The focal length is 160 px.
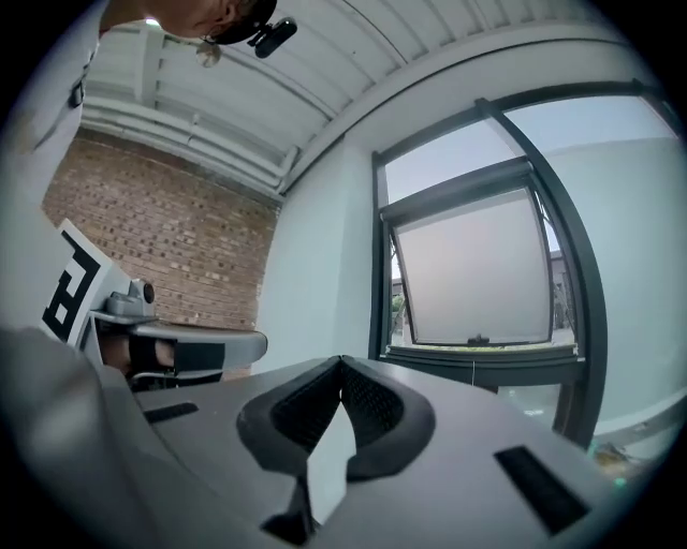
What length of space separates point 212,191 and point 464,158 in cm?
204.8

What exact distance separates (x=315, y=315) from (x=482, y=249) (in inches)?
35.68

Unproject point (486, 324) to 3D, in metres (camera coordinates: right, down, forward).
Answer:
(0.778, 0.264, 0.692)

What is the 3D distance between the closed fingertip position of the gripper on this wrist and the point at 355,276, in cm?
66.1

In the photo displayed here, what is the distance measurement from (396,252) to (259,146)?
1.776 meters

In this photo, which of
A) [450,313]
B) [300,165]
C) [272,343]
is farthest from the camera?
[300,165]

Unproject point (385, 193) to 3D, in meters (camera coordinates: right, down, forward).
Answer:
(0.307, -0.596, 1.080)

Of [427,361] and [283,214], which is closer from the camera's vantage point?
[427,361]

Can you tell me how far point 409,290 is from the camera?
0.986 m

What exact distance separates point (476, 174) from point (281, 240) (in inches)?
56.20

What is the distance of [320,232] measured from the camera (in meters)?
0.895

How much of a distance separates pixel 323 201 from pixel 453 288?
3.100ft

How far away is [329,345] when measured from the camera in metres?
0.602

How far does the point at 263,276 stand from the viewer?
1504 mm

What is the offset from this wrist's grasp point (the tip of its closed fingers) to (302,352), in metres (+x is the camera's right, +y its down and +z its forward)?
(-0.189, 0.311, 0.611)

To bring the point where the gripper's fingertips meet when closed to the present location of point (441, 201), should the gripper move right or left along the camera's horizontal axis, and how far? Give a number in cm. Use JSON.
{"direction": "right", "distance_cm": 50.9}

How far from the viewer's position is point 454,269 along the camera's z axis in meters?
0.794

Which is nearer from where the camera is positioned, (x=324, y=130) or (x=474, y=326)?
(x=474, y=326)

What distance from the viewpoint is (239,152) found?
105.6 centimetres

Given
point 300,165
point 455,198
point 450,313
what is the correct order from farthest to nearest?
1. point 300,165
2. point 450,313
3. point 455,198

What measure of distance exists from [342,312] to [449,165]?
107.6 cm

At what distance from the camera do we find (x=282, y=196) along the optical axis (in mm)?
1695

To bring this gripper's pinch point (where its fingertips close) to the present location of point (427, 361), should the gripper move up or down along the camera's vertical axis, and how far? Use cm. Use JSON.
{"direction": "down", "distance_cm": 31.0}

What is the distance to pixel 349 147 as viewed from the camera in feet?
3.185

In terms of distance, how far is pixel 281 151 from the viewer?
143.2cm

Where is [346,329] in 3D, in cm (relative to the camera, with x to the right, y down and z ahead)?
(1.2, 22.7, 66.1)

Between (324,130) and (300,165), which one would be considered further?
(300,165)
